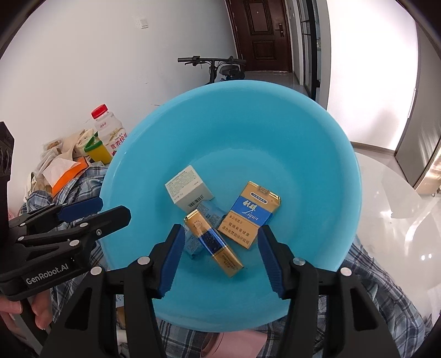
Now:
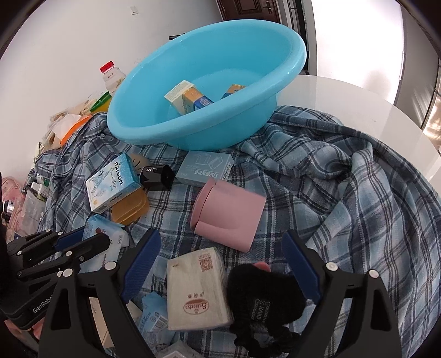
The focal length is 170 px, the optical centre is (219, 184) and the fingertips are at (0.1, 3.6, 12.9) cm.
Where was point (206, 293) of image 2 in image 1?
out of view
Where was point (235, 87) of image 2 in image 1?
[252, 187]
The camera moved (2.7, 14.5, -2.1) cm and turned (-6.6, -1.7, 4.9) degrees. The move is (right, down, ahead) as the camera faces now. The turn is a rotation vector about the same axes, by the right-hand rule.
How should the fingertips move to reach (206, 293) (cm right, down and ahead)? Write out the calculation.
In image 1: out of view, so can't triangulate
Depth ≈ 12.1 cm
Right of the camera ≈ -1.2 cm
Down from the camera ≈ 9.1 cm
From the fingertips = (right, down, depth) - fingertips = (-1.2, 9.1, 12.1) - (0.1, 3.6, 12.9) = (-1.3, 5.5, -0.8) cm
If I closed now, would that point be between the fingertips? no
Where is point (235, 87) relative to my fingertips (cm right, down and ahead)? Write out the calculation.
In image 1: (252, 187)
Lens distortion: too large to triangulate
Depth ≈ 26.4 cm
Right of the camera ≈ 2.8 cm
Down from the camera ≈ -17.3 cm
From the fingertips = (right, down, depth) - fingertips = (2.8, -17.3, 26.4) - (0.1, 3.6, 12.9) = (2.7, -20.9, 13.5) cm
If I closed now, would that point be between the fingertips? no
